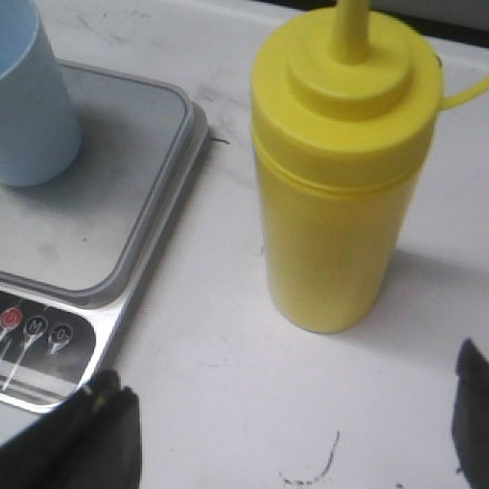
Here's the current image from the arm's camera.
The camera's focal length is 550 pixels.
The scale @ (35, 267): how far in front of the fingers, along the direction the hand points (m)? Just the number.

0.168

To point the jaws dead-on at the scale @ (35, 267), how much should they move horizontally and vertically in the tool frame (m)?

0.132 left; 0.036 down

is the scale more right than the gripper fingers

No.

